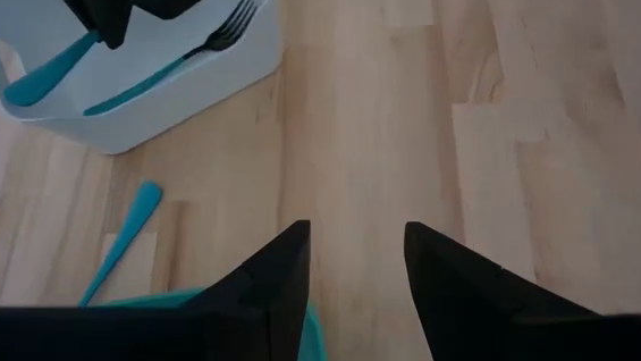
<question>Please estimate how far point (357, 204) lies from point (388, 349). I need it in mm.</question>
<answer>102 mm</answer>
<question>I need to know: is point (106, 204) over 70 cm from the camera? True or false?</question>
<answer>False</answer>
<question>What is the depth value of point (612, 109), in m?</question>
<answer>0.287 m</answer>
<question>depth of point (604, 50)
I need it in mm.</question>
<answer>303 mm</answer>
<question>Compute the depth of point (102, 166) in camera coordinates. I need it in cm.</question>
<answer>30.0 cm</answer>
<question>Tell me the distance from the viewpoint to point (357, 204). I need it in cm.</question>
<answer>27.7 cm</answer>
